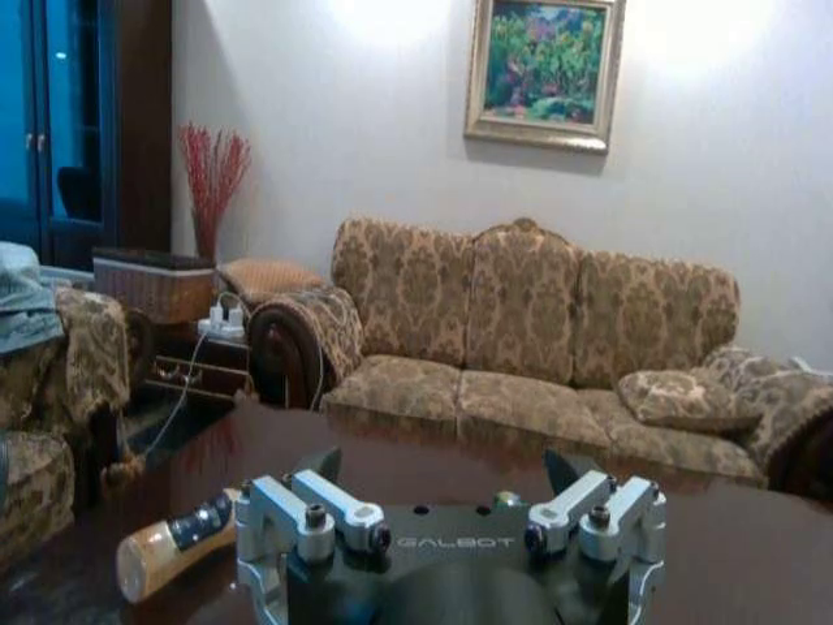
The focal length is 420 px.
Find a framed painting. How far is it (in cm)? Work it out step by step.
Position in the image: (544, 55)
Endpoints: (471, 62), (616, 77)
Span in pixels = √((616 − 471)² + (77 − 62)²) = 146 px
Real span ≈ 78.7 cm
Distance from the camera = focal length × real span / span in pixels = 420 × 78.7 / 146 = 226.4 cm
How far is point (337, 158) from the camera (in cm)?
251.1
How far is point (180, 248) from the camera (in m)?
2.691
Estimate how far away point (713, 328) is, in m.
2.018
